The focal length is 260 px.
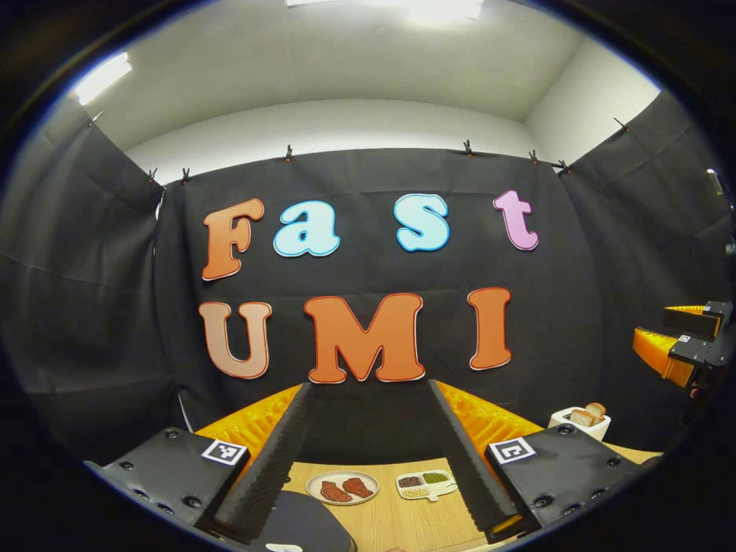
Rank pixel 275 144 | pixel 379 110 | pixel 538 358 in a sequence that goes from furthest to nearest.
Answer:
1. pixel 379 110
2. pixel 275 144
3. pixel 538 358

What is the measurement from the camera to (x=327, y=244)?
814 millimetres

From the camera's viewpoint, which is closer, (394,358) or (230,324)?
(394,358)

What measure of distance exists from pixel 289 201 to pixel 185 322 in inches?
27.86

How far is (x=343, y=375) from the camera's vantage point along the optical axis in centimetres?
68.1

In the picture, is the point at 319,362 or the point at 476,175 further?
the point at 476,175

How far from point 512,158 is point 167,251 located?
5.618 feet

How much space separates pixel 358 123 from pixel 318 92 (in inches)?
22.09

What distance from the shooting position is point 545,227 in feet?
2.587

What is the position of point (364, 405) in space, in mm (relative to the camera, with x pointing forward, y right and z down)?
(670, -10, 446)

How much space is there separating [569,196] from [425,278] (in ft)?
3.074

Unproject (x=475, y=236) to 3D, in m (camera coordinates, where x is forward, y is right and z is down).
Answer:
(0.791, 0.366, -0.154)

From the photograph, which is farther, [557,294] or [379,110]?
[379,110]

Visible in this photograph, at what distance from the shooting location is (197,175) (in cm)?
101.1

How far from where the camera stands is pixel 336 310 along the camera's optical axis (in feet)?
2.392

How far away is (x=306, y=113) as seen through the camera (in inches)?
59.87

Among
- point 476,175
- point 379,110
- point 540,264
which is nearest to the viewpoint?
point 540,264

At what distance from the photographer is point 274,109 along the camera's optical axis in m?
1.477

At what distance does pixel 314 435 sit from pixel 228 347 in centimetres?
46.0

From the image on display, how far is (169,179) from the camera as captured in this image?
1059 mm

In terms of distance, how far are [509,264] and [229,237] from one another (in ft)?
3.378

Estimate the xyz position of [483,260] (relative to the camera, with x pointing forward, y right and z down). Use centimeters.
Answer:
(75.5, 37.8, -5.7)

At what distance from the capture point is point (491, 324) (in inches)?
26.75
